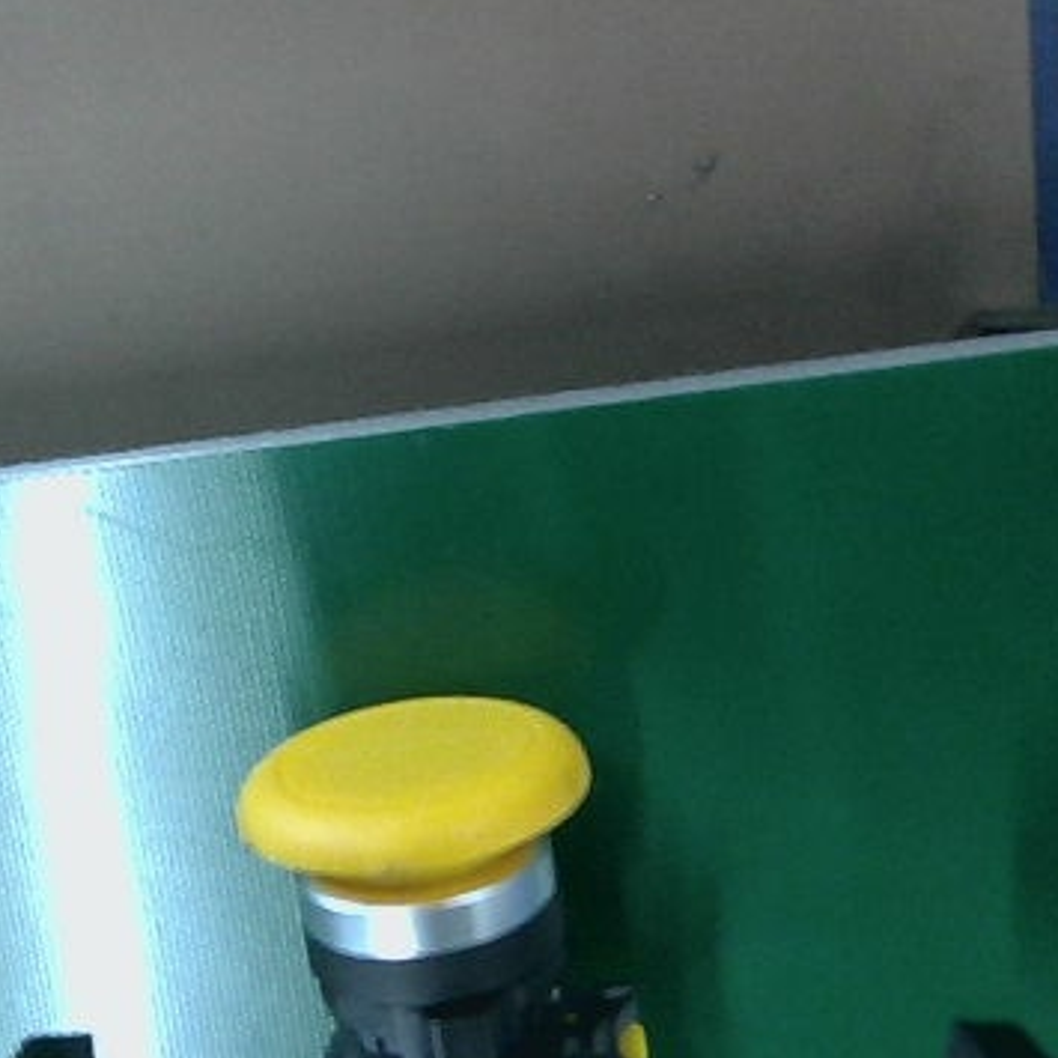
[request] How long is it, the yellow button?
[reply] ~4.0 centimetres.
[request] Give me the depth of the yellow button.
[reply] ~15.3 centimetres.
